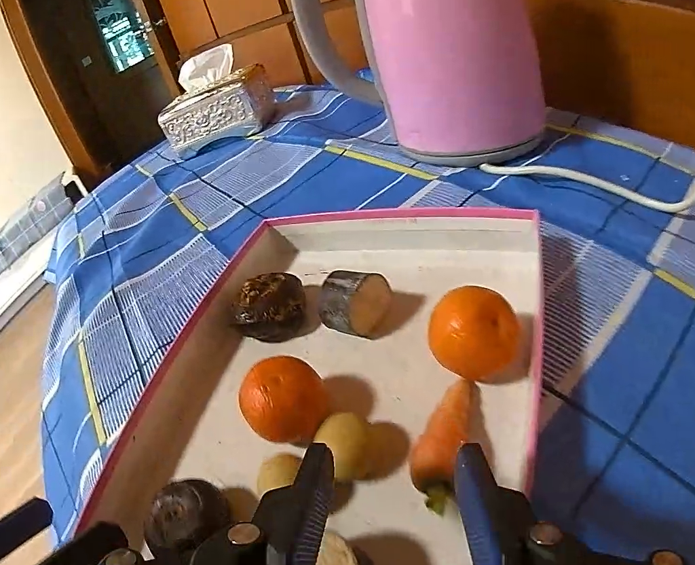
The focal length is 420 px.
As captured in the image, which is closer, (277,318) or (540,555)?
(540,555)

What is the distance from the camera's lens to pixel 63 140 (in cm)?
204.6

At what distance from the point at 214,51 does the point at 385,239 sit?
0.55m

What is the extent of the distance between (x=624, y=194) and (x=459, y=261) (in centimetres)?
14.5

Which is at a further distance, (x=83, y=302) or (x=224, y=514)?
(x=83, y=302)

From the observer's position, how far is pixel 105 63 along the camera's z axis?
3.31 meters

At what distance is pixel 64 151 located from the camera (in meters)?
2.09

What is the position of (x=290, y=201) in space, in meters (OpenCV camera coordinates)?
(-0.053, -0.076, 0.383)

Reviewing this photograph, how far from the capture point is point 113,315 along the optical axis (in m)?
0.33

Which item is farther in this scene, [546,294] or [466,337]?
[546,294]

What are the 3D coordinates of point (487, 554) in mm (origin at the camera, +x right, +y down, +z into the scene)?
(27, 54, 67)

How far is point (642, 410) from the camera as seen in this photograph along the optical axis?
0.477 feet

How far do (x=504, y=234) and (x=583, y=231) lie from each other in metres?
0.06

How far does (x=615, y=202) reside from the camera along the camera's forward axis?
251 mm

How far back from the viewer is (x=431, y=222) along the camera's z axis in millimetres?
246

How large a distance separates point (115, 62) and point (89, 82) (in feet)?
1.09

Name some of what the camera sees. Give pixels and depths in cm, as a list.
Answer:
- pink kettle (444, 26): 26.5 cm
- pink-rimmed tray (532, 413): 13.1 cm
- carrot (444, 436): 14.6 cm
- silver tissue box (216, 107): 59.8 cm

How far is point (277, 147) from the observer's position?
1.708ft
